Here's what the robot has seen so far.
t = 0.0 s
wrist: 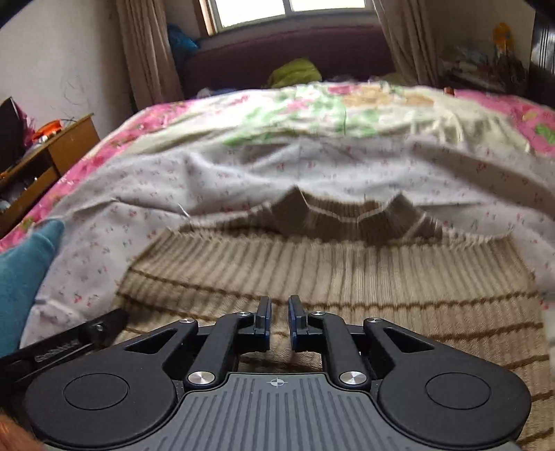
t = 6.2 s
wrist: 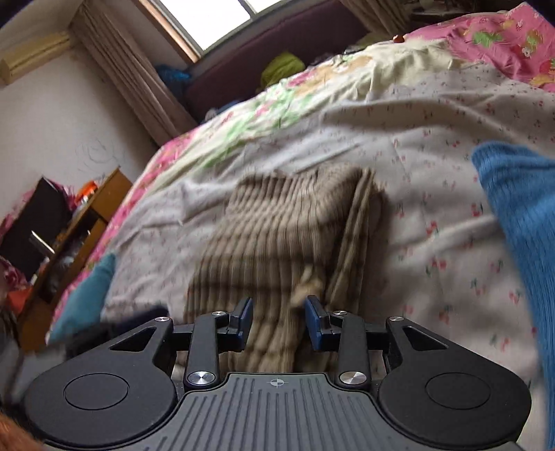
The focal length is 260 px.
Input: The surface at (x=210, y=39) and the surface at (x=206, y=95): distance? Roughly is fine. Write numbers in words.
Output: sixty centimetres
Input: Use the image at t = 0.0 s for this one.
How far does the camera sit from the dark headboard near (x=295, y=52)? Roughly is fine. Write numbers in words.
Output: one hundred fifty centimetres
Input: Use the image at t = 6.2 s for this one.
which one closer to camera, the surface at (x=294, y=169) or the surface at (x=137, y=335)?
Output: the surface at (x=137, y=335)
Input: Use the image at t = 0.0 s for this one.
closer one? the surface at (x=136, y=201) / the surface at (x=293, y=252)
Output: the surface at (x=293, y=252)
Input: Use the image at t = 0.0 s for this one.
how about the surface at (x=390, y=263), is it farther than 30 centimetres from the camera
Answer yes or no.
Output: no
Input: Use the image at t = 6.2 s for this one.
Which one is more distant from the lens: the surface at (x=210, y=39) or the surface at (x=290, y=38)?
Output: the surface at (x=210, y=39)
